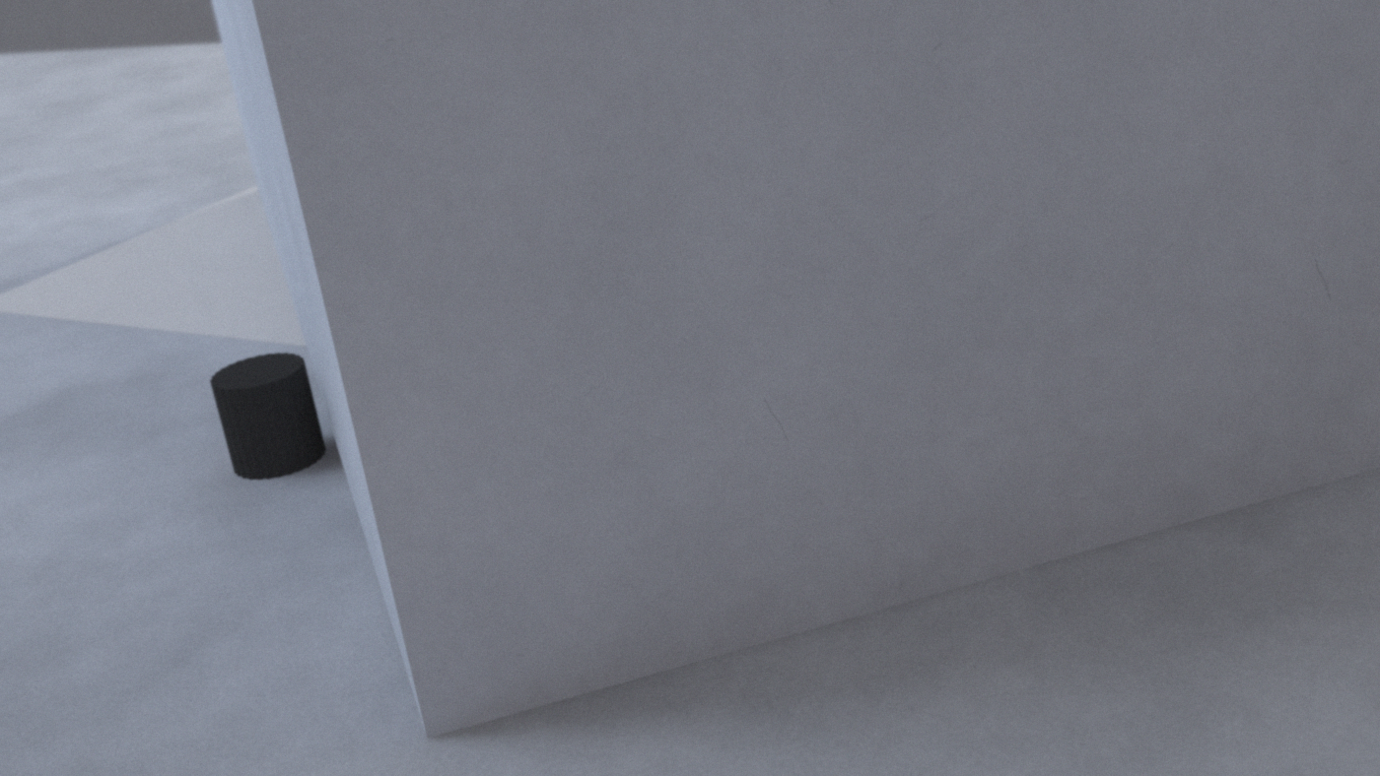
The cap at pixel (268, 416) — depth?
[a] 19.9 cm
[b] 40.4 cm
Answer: b
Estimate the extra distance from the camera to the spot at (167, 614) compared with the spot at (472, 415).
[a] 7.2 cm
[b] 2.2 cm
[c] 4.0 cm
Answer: a
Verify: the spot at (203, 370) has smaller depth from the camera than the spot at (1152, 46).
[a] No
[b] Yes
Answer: a
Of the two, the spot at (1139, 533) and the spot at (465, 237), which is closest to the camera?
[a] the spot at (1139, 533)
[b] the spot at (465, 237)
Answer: b
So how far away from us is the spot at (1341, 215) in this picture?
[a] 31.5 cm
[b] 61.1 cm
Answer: a
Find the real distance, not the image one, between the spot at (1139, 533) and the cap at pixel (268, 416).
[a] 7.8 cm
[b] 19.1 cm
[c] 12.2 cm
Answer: b
